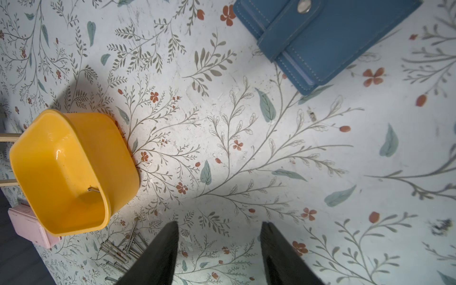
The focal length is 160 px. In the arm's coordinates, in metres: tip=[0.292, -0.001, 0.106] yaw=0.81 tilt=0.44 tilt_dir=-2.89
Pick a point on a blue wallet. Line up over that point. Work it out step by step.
Blue wallet: pixel (314, 40)
Going straight down, the gripper lands at: (254, 165)
Gap right in the picture ≈ 0.045 m
Gap up in the picture ≈ 0.113 m
Picture right, in the arm's axes = (cos(yaw), sin(yaw)) = (cos(0.81), sin(0.81)) = (0.689, 0.724)
Picture up, in the arm's axes = (-sin(yaw), cos(yaw)) = (-0.724, 0.689)
Move = gap right × picture right + gap up × picture up = 0.045 × (0.689, 0.724) + 0.113 × (-0.724, 0.689) = (-0.051, 0.110) m
Target = tip + move = (0.292, -0.001) + (-0.051, 0.110) = (0.241, 0.109) m
Length of the move = √((-0.051)² + 0.110²) = 0.121 m
Lined up already (within 0.02 m)? 0.121 ≥ 0.02, so no
